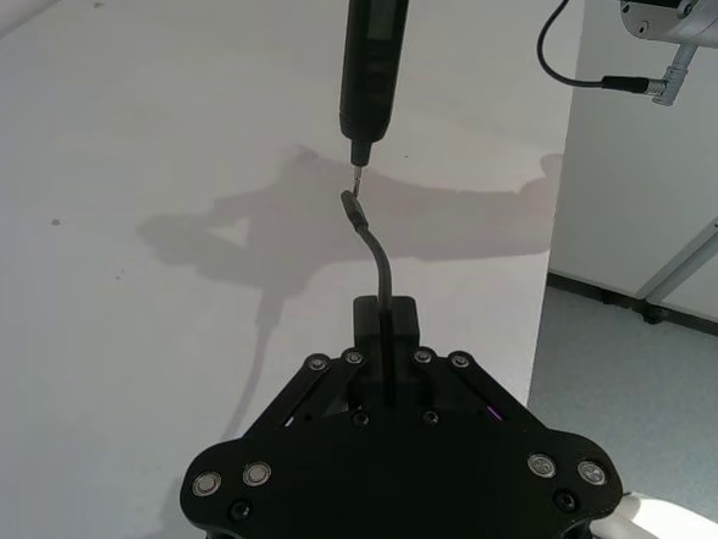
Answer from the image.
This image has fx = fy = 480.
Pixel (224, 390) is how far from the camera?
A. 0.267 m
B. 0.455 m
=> A
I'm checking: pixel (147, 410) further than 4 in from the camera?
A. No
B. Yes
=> B
